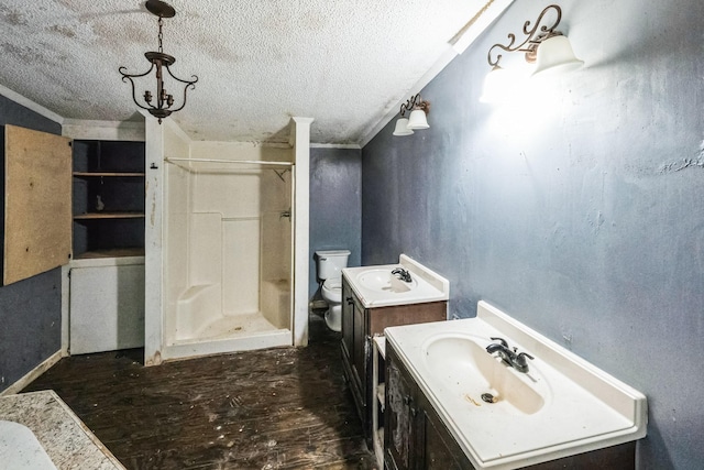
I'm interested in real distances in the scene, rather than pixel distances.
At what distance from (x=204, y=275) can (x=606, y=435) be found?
139 inches

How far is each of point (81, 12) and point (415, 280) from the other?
85.1 inches

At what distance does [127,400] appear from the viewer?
211 centimetres

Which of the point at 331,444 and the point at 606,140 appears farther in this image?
the point at 331,444

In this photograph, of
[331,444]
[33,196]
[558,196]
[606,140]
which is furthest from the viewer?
[33,196]

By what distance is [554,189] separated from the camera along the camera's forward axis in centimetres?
107

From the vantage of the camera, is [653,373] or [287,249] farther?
[287,249]

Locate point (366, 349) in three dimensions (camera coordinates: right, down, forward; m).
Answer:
(0.08, 0.64, 1.69)

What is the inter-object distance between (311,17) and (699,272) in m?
1.55

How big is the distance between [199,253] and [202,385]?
63.0 inches

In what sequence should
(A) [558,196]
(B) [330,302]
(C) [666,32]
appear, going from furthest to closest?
(B) [330,302], (A) [558,196], (C) [666,32]

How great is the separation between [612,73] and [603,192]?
34 centimetres

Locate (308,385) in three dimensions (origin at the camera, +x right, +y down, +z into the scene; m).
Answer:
(-0.33, 1.13, 2.27)

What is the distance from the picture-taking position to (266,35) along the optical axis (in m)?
1.45

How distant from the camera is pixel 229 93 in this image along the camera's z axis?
212cm

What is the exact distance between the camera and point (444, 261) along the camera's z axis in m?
1.82

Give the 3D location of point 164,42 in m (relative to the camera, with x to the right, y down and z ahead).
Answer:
(-0.92, -0.94, 1.48)

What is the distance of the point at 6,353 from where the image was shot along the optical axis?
6.83 ft

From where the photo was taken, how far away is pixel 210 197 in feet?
11.4

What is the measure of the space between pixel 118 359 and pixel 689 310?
354 cm

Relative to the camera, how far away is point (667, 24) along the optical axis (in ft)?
2.44

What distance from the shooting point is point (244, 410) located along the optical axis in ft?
6.57

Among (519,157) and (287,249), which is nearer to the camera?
(519,157)
